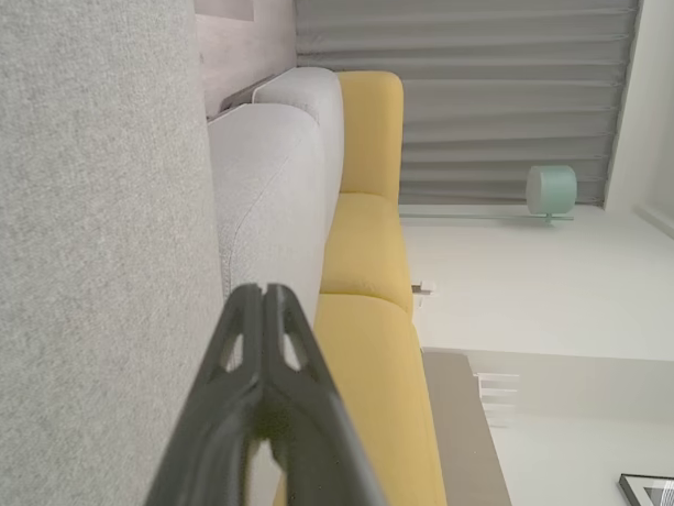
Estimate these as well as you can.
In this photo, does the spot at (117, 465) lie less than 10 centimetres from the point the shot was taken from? No.
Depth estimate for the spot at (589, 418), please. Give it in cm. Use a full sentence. As far as I can tell, the spot at (589, 418) is 218.9 centimetres from the camera.
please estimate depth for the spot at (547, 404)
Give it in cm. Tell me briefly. The spot at (547, 404) sits 217.2 centimetres from the camera.
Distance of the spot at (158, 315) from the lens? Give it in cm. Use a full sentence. Looking through the camera, the spot at (158, 315) is about 26.0 centimetres away.
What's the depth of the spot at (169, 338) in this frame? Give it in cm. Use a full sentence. The photo places the spot at (169, 338) at a depth of 27.6 centimetres.
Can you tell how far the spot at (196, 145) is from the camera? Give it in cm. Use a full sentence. From where the picture was taken, the spot at (196, 145) is about 33.3 centimetres away.
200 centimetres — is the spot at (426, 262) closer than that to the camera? No.
